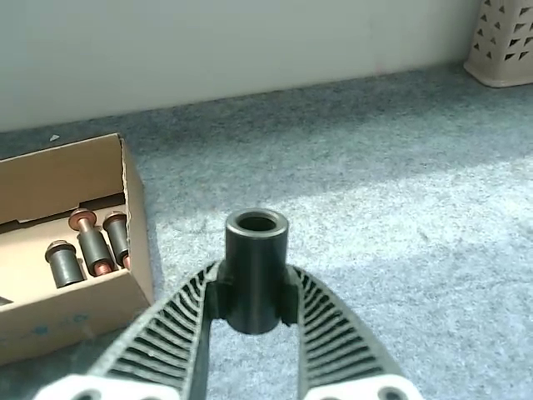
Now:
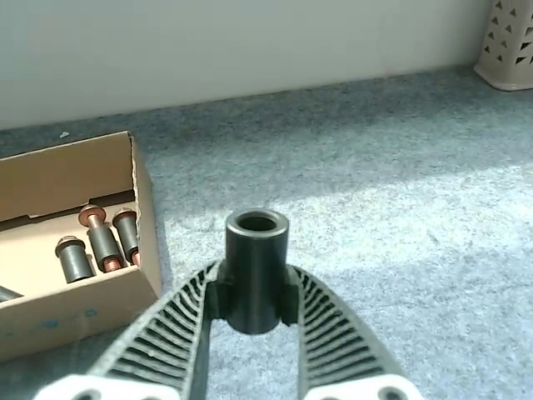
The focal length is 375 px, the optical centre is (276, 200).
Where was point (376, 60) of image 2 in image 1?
[366, 58]
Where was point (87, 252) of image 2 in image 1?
[77, 256]
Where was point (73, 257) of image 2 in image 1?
[63, 261]
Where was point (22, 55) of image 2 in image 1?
[10, 59]
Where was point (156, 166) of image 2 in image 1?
[148, 168]
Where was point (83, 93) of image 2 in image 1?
[73, 96]
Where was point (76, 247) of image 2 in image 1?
[66, 251]
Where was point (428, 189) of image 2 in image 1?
[419, 187]
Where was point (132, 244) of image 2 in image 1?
[122, 247]
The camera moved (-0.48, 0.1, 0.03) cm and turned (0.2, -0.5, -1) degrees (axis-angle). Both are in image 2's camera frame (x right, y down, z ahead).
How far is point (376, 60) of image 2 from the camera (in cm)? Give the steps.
Same point in image 1: (366, 58)
Lens distortion: small
With the camera's turn undone = (366, 58) rotated by (-0.2, 0.5, 1) degrees = (372, 61)
Shift in x = 372 - 376 = -4 px, too small to triangulate
Depth ≈ 45.7 cm
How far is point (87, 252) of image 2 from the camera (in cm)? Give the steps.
Same point in image 1: (77, 256)
Lens distortion: small
With the camera's turn undone = (77, 256) rotated by (-0.2, 0.5, 1) degrees = (80, 254)
Shift in x = 80 - 87 = -7 px, too small to triangulate
Depth ≈ 29.3 cm
